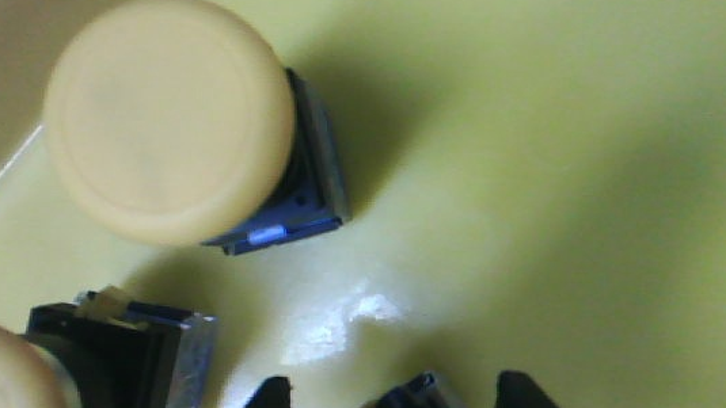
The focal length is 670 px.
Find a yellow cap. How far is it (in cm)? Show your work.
Pixel: (170, 106)
Opposite edges: (81, 32), (257, 207)
Span in the image = √((257 - 81)² + (207 - 32)²) = 248 px
Real span ≈ 3.8 cm
Distance from the camera = focal length · real span / span in the image = 670 · 3.8 / 248 = 10.3 cm
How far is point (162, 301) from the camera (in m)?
0.179
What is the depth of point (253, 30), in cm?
10.4
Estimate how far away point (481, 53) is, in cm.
17.3
